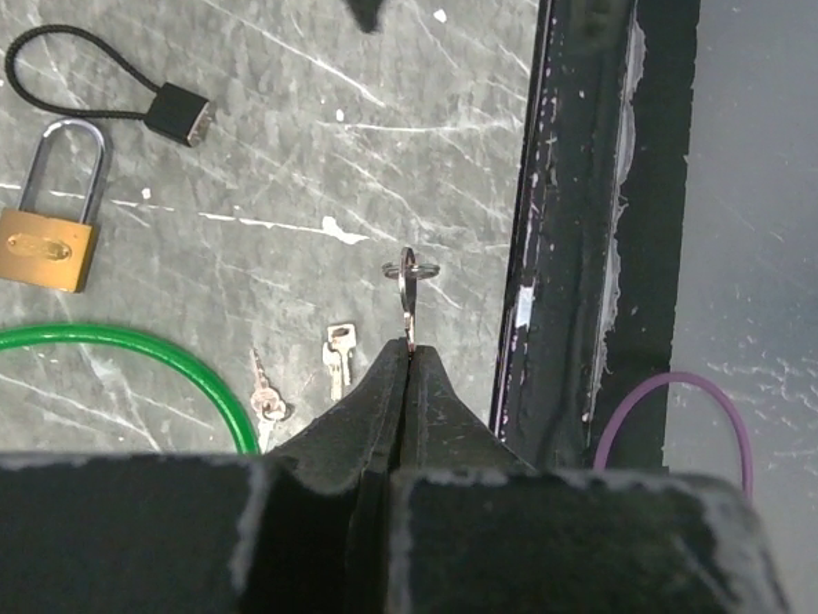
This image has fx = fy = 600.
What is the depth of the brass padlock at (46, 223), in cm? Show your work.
Physical size: about 11.5 cm
Edges: (34, 283), (68, 118)
Size in pixels = sqrt((68 - 34)^2 + (283 - 118)^2) = 168 px
Depth = focal length * physical size / size in pixels = 600 * 11.5 / 168 = 41.1 cm
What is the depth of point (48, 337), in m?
0.376
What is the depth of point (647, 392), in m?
0.429
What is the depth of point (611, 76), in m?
0.447
